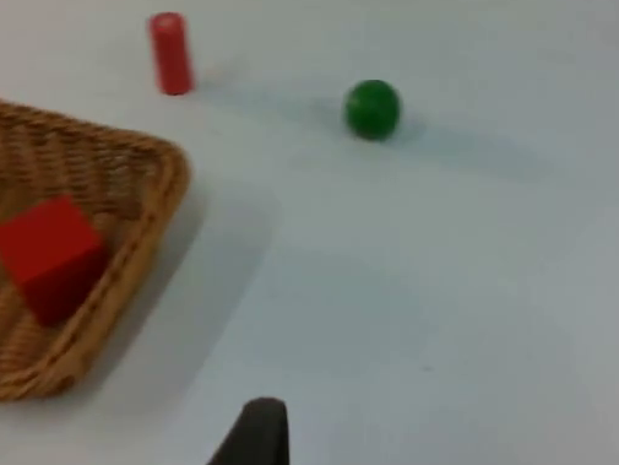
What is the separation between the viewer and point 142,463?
1.342ft

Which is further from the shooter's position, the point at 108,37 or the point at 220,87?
the point at 108,37

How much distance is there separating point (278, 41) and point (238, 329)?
0.32 meters

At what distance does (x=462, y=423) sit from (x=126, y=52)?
444mm

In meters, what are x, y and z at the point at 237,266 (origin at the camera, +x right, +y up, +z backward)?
(-0.049, -0.023, -0.501)

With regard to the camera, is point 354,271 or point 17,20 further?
point 17,20

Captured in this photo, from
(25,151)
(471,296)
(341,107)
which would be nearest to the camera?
(471,296)

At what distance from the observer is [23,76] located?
65.0 centimetres

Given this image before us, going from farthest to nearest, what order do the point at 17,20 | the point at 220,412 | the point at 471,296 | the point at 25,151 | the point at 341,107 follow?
the point at 17,20, the point at 341,107, the point at 25,151, the point at 471,296, the point at 220,412

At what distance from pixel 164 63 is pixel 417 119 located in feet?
0.68

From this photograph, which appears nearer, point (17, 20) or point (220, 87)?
point (220, 87)

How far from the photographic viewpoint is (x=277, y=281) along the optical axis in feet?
1.61

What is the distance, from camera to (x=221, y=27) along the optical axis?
696mm

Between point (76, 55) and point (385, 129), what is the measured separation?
290mm

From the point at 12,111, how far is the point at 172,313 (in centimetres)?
17.6

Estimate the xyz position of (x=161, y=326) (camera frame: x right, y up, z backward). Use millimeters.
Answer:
(-93, -59, -470)

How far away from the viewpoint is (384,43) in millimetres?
673

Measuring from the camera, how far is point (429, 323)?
0.47 m

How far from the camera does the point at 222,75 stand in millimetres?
647

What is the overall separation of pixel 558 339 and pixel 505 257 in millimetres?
70

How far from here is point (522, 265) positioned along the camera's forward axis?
0.50m

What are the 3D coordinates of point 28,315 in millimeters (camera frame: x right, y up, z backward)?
(-171, -51, -459)

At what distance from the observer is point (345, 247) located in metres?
0.51
